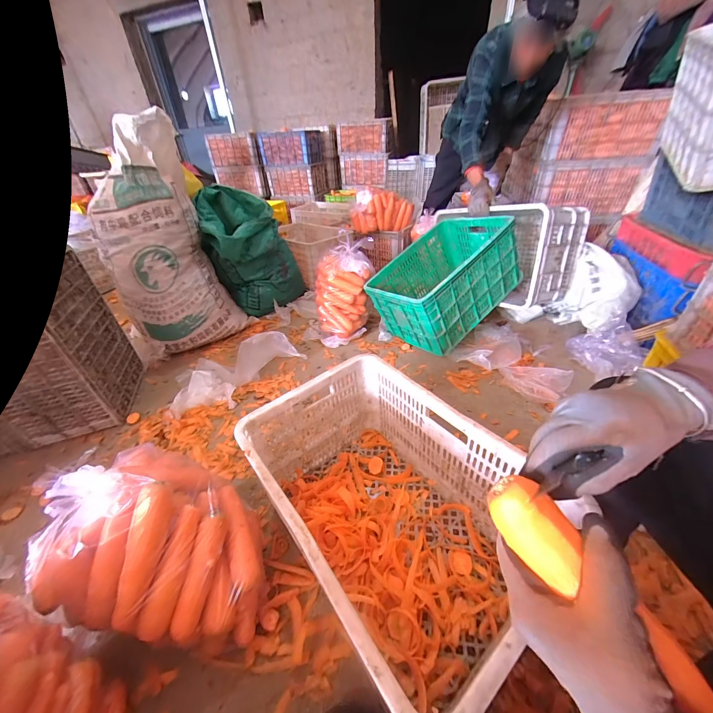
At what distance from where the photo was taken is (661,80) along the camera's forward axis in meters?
1.575

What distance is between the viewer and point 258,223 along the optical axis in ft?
4.313

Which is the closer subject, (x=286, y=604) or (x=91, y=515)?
(x=91, y=515)

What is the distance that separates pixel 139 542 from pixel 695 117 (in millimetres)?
1544

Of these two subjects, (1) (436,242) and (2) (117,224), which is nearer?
(2) (117,224)

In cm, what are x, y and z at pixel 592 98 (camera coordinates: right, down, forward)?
(112.5, -122.9, 144.6)

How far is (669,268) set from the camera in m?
0.995

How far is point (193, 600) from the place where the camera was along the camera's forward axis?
48.6cm

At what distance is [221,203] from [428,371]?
45.68 inches

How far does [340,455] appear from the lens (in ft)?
2.687

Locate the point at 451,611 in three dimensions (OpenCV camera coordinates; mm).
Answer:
(171, 460, 549)

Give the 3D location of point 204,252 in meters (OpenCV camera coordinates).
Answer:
(-0.634, -0.434, 1.269)

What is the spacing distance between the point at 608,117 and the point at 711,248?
98.4cm

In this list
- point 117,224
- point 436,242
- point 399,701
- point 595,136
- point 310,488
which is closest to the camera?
point 399,701

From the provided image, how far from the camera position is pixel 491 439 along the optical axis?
523mm

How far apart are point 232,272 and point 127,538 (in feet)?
3.746

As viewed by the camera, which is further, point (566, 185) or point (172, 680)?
point (566, 185)

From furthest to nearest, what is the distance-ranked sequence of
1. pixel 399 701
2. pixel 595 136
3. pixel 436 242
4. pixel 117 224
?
pixel 595 136 > pixel 436 242 > pixel 117 224 > pixel 399 701

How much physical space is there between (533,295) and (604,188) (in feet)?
3.482

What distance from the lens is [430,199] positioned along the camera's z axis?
1818 mm

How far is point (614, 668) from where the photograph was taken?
177 mm

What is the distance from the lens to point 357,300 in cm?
123.1

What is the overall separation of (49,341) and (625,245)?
1938 mm
